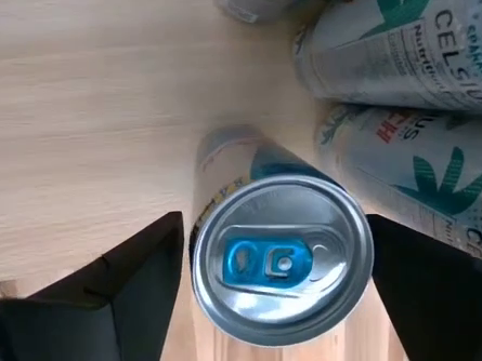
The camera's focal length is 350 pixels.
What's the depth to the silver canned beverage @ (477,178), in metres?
0.096
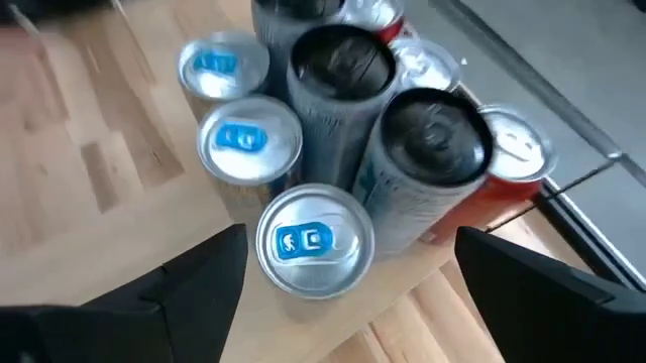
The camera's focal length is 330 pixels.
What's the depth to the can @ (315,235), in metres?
0.144
